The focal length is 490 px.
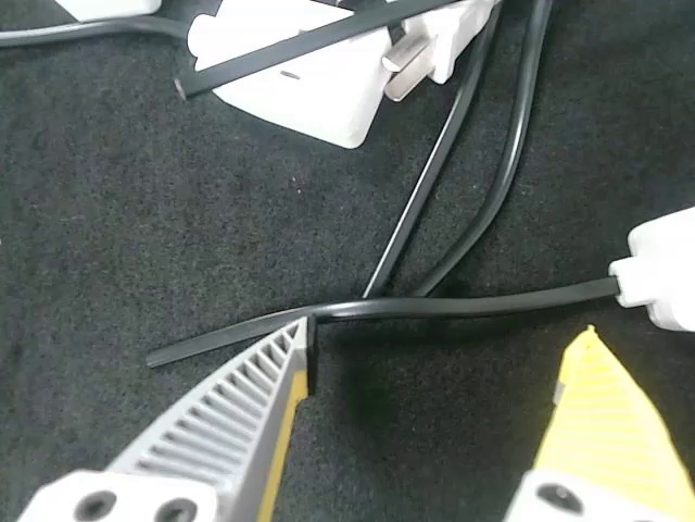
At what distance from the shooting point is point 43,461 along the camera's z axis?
0.470 ft

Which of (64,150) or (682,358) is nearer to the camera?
(682,358)

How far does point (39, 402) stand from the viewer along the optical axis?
146mm

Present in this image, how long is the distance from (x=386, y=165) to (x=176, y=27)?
3.14 inches

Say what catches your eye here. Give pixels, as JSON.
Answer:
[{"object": "black cord", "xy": [468, 308]}]

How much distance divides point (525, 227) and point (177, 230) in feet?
0.329

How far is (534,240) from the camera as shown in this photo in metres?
0.136

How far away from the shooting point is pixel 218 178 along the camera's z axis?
148mm

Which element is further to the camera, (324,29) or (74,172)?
(74,172)

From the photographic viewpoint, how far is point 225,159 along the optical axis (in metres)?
0.149

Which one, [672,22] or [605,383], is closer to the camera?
[605,383]

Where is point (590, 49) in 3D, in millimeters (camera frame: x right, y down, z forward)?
(72, -58, 141)

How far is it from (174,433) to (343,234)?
0.074m

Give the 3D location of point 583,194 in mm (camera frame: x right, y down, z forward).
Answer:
(68, -17, 136)

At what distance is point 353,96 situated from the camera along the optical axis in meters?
0.125

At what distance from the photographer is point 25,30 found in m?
0.161

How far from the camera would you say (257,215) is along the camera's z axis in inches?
5.72
